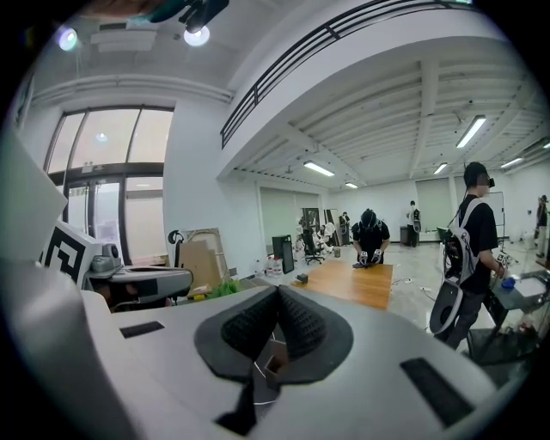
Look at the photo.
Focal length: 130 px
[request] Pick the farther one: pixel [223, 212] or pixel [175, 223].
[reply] Pixel [223, 212].
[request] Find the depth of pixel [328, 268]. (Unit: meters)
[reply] About 1.80m.
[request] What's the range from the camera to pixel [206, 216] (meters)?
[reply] About 2.87m.
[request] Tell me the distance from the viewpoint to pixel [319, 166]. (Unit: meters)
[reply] About 2.70m.
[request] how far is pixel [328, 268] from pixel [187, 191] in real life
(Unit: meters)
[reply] About 3.21m.
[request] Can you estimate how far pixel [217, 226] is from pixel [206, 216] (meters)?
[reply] About 0.36m.
